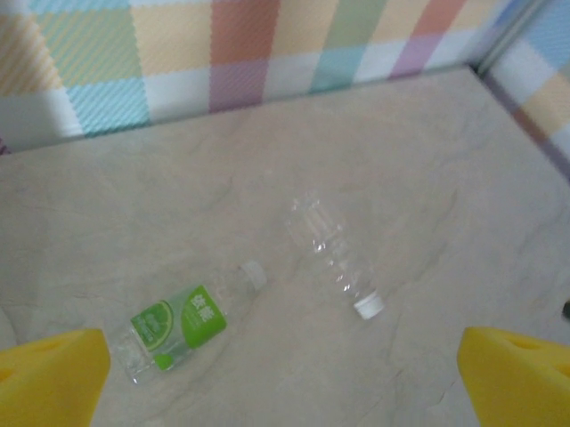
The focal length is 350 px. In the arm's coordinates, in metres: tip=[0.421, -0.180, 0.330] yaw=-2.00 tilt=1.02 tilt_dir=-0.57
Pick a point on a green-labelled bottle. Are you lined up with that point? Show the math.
Green-labelled bottle: pixel (186, 325)
Spot straight below the gripper: (217, 406)
Error right in the image ≈ -0.037 m
Error up in the image ≈ 0.063 m
Image right, in the arm's axes = (cos(yaw), sin(yaw)) = (cos(-2.00), sin(-2.00)) = (-0.416, -0.909)
Image up, in the arm's axes = (-sin(yaw), cos(yaw)) = (0.909, -0.416)
Move = error right × image right + error up × image up = -0.037 × (-0.416, -0.909) + 0.063 × (0.909, -0.416) = (0.073, 0.007) m
New position = tip + move = (0.421, -0.180) + (0.073, 0.007) = (0.494, -0.173) m
Length of the move = √(0.073² + 0.007²) = 0.073 m
Lined up (within 0.02 m)? 0.073 ≥ 0.02, so no
